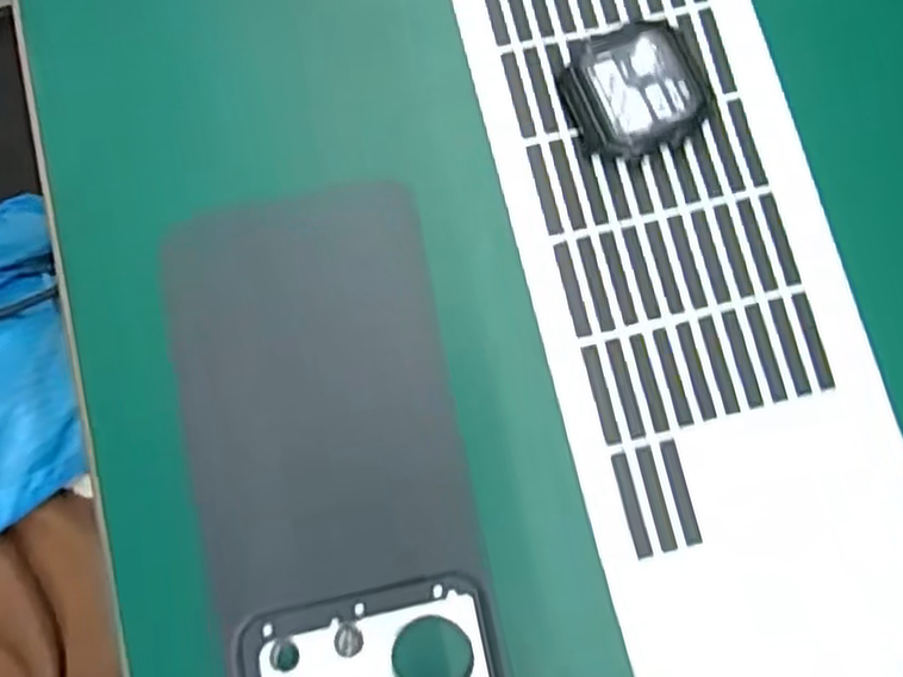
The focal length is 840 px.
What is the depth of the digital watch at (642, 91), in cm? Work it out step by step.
Edge pixels: (569, 117), (698, 62)
True span ≈ 4.4 cm
Apparent span = √((698 - 569)² + (117 - 62)²) = 140 px
Distance from the camera = focal length × true span / apparent span = 840 × 4.4 / 140 = 26.4 cm
